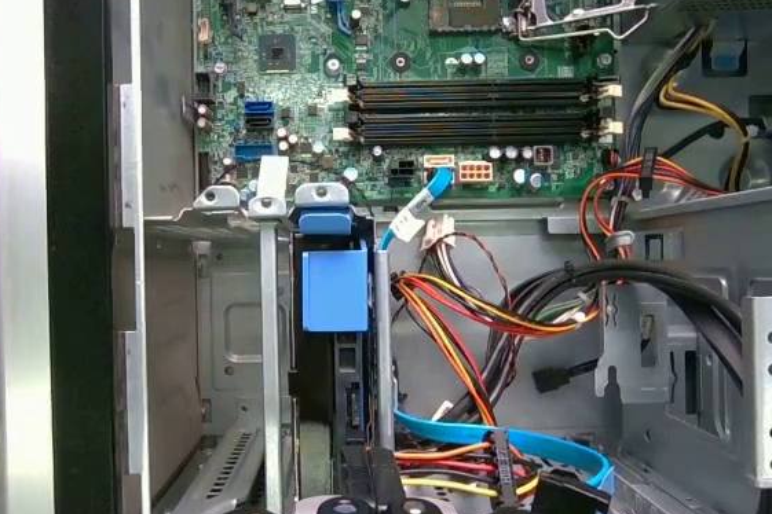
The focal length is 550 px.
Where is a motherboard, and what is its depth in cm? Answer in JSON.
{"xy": [362, 55], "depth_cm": 31.7}
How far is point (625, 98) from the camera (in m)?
0.324
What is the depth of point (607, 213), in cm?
31.1
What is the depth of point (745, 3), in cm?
27.6
